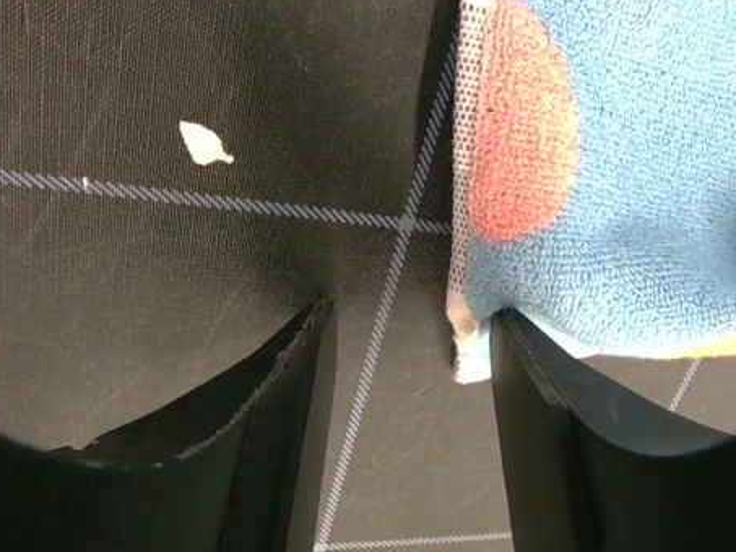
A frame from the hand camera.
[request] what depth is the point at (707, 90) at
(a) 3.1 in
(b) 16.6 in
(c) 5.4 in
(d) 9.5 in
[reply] (c) 5.4 in
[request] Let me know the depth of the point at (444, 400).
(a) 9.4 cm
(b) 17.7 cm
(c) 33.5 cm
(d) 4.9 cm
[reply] (b) 17.7 cm
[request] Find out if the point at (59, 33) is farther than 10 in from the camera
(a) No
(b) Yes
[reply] (a) No
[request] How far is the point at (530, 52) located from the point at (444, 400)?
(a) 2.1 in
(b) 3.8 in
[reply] (b) 3.8 in
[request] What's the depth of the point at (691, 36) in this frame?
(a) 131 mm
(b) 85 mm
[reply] (a) 131 mm
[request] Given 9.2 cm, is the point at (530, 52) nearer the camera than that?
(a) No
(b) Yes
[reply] (a) No
